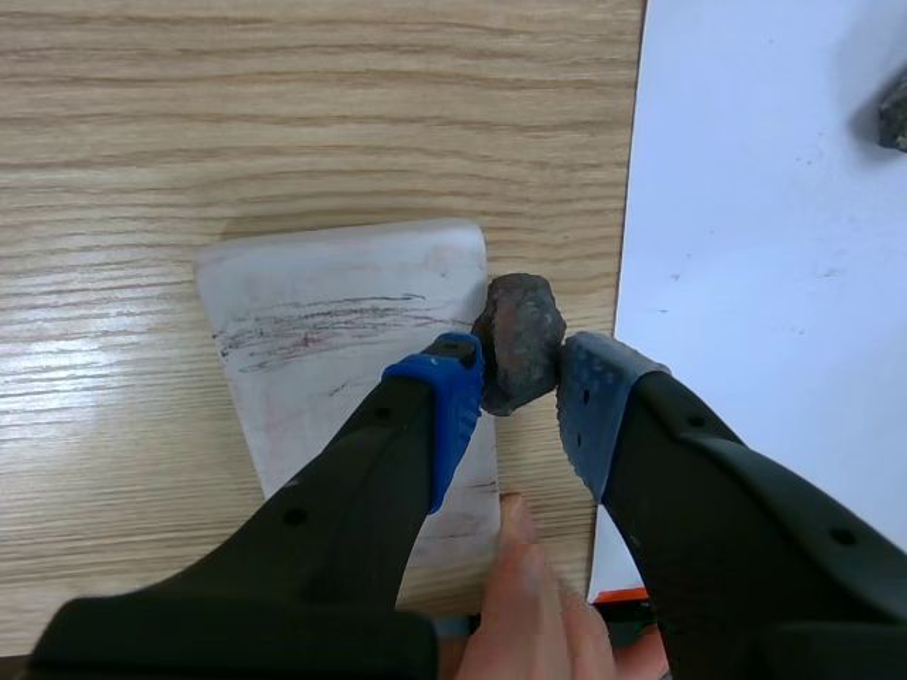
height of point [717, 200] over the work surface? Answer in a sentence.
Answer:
It's 0.0 in up.
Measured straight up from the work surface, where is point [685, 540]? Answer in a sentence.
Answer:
It's 2.4 in up.
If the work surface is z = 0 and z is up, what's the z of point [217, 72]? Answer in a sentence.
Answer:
It's 0.0 in up.
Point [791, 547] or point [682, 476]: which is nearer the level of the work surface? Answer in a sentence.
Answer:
Point [682, 476] is lower.
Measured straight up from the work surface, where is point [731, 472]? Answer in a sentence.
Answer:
Its height is 2.5 in.
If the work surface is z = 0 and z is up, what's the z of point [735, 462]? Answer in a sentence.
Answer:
It's 2.4 in up.
